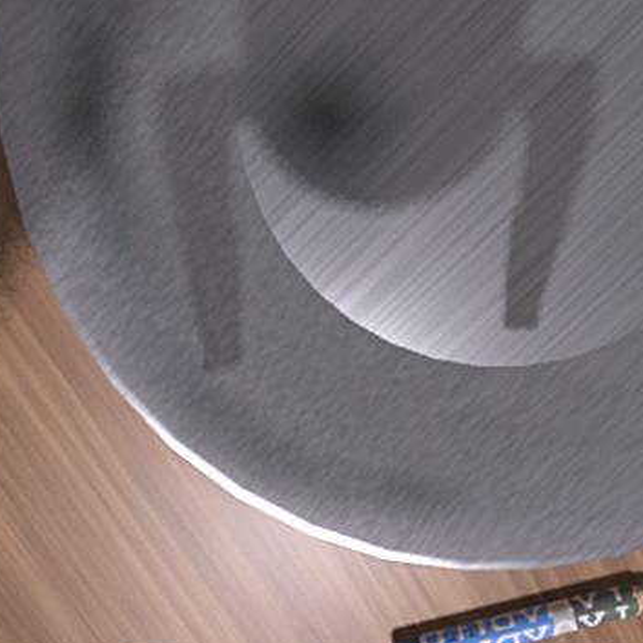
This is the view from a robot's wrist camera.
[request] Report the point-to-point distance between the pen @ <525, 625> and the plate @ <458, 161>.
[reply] ~13.7 cm
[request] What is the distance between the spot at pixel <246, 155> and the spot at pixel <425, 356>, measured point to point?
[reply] ~7.2 cm
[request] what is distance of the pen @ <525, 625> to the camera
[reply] ~24.4 cm
